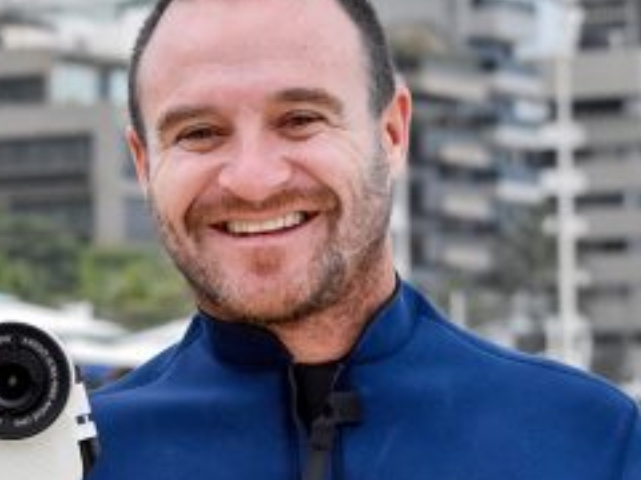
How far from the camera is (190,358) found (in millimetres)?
2912

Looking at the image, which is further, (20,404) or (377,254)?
(377,254)

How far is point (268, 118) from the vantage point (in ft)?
9.18

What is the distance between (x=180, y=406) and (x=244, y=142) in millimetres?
258

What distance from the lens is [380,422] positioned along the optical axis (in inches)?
111

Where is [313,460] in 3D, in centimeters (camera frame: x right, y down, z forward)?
(-1, 19, 276)

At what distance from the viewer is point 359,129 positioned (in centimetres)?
283

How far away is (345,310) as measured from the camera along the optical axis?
2.85 m

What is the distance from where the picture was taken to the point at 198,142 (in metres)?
2.82

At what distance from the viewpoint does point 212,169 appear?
9.11ft

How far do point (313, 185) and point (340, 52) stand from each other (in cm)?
14

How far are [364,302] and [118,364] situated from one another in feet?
127

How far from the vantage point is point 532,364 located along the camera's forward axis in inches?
113

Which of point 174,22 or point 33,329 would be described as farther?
point 174,22

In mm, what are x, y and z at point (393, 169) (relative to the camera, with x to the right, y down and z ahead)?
(69, -66, 2916)

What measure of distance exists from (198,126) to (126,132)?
209mm

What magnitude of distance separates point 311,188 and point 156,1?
0.85 feet

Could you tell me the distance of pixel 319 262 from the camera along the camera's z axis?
2.79 m

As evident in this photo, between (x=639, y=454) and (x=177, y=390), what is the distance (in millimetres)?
427

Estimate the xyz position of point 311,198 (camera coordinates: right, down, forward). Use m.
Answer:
(-0.01, -0.04, 2.78)

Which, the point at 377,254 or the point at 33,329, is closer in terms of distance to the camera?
the point at 33,329
